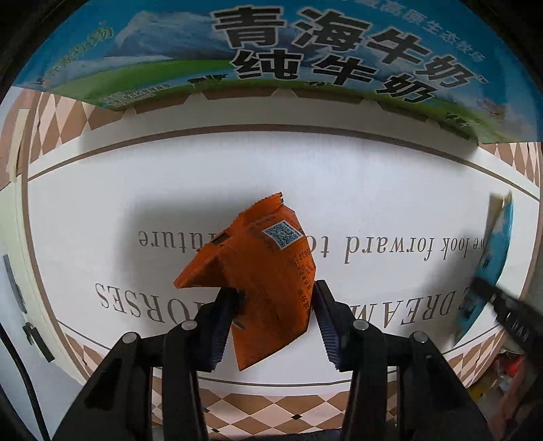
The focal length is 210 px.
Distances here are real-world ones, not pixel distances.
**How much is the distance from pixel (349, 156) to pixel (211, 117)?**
About 0.097 metres.

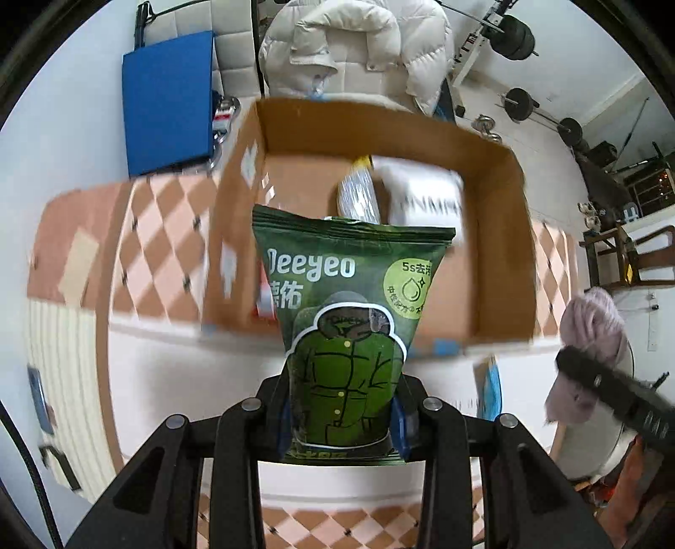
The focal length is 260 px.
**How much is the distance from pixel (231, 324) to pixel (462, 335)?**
About 0.292 metres.

